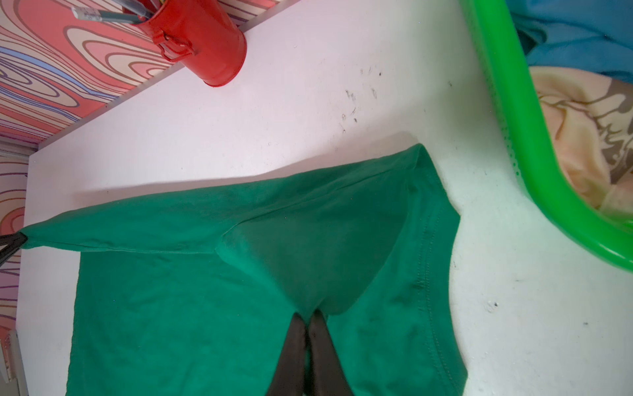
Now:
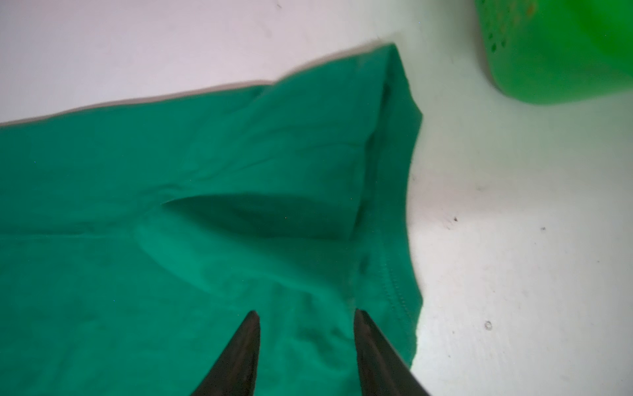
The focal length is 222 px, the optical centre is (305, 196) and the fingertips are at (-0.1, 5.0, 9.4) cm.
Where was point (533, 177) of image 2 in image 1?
[569, 275]
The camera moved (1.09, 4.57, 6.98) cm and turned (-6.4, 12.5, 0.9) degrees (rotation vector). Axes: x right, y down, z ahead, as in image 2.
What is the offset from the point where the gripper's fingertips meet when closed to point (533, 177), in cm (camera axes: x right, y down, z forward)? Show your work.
Match in image 1: (569, 275)
Lens distortion: small
With the camera's turn undone = (569, 275) rotated by (6.4, -12.5, -0.9) degrees = (471, 233)
Shift in x = 471 − 533 = -62 px
Pixels from centre = 471 − 305 = 166 px
Depth = (focal length × move right − pixels from centre × move ahead) / shift = (222 × 1.09 − 166 × 6.98) / (-62) = (241.98 − 1158.68) / (-62) = -916.7 / (-62) = 14.8 cm
Right of the camera = (x − centre x) × depth / focal length = (533 − 305) × 14.8 / 222 = 15.2 cm
Down from the camera = (y − centre y) × depth / focal length = (177 − 196) × 14.8 / 222 = -1.3 cm
From the fingertips = (right, down, depth) − fingertips = (15.2, -1.3, 14.8) − (-0.1, 5.0, 9.4) = (15.3, -6.3, 5.4) cm
Between the fingers? no
